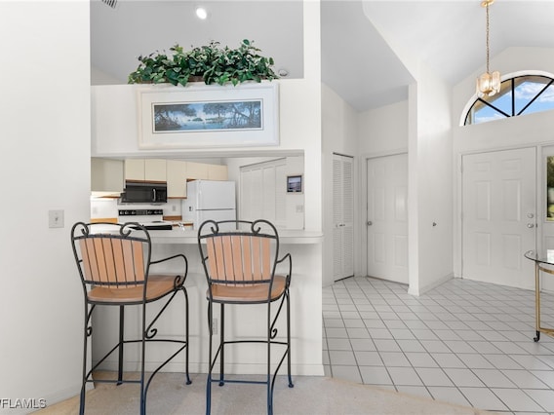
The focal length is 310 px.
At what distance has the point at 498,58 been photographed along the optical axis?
4.40m

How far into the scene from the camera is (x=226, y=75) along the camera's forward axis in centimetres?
213

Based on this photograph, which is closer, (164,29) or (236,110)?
(236,110)

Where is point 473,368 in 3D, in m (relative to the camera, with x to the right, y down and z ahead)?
(1.45, 1.19, 2.22)

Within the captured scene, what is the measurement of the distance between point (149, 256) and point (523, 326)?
11.3 feet

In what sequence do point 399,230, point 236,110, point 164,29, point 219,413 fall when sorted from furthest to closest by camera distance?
point 399,230, point 164,29, point 236,110, point 219,413

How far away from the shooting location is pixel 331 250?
458 centimetres

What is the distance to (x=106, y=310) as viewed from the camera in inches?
89.8

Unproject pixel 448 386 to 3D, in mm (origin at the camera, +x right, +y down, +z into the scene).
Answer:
(1150, 1200, 2034)

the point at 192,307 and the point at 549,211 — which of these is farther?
the point at 549,211

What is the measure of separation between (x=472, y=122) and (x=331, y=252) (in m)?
3.01

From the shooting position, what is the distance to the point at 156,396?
6.55 feet

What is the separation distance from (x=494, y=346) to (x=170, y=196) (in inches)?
191

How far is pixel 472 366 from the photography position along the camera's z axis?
2251 mm

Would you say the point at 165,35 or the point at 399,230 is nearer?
the point at 165,35

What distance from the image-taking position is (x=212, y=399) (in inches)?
76.8

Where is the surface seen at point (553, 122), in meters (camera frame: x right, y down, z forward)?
(3.61, -1.11, 3.90)

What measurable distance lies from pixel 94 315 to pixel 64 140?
1.22 meters

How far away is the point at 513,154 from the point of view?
4266mm

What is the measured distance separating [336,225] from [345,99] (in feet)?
6.50

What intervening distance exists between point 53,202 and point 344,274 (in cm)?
397

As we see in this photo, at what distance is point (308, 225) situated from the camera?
7.20ft

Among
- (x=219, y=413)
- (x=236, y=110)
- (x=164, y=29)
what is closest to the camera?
(x=219, y=413)
